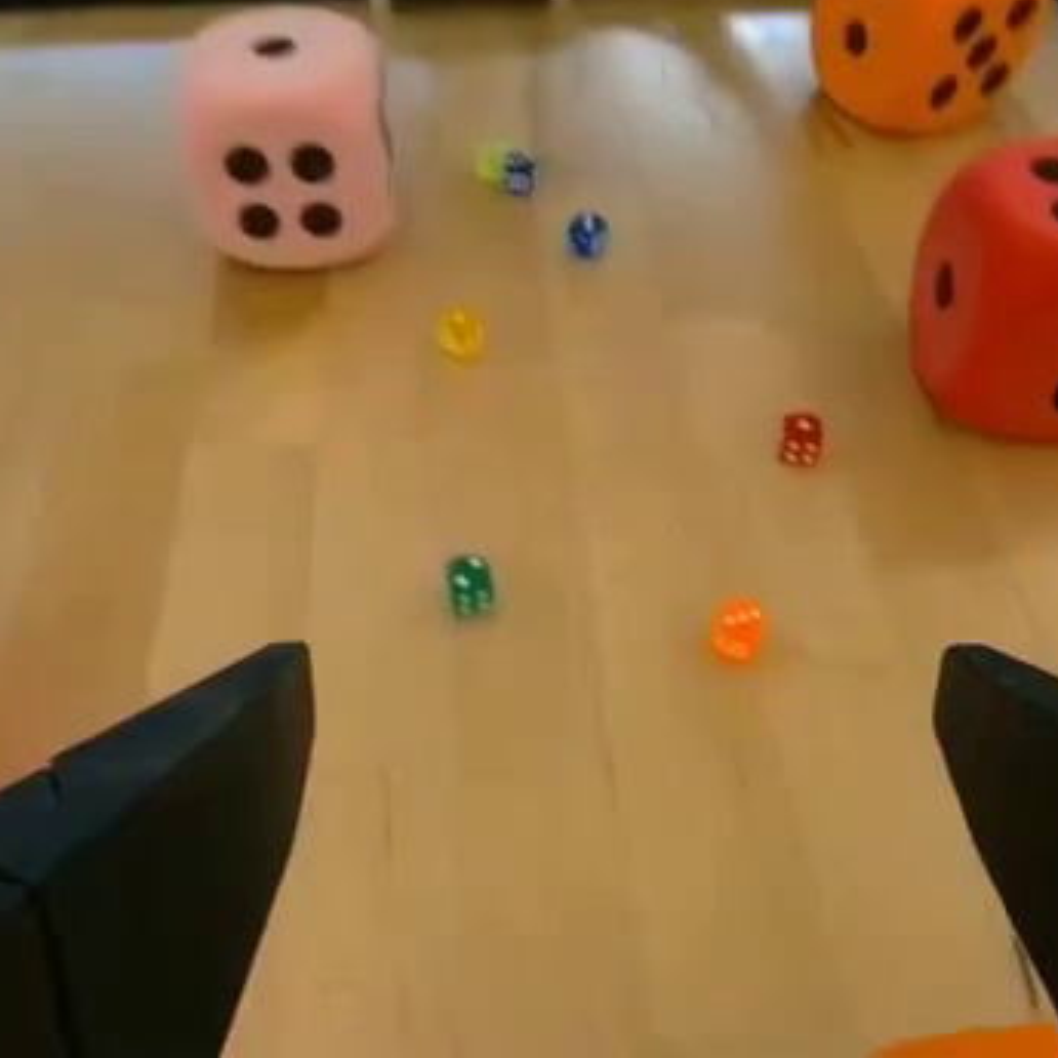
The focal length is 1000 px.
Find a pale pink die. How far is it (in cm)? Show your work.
Location: (284, 63)
Edges: (185, 144), (381, 131)
Size in pixels = √((381 - 185)² + (144 - 131)²) = 196 px
True size ≈ 7.9 cm
Distance = focal length × true size / size in pixels = 1000 × 7.9 / 196 = 40.3 cm
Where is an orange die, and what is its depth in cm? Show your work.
Location: (927, 23)
Edges: (813, 43), (1031, 43)
Size in pixels = 1031 - 813 = 218 px
True size ≈ 11.0 cm
Distance = focal length × true size / size in pixels = 1000 × 11.0 / 218 = 50.5 cm
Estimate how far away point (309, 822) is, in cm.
29.2
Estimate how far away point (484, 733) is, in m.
0.311
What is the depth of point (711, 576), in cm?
35.1
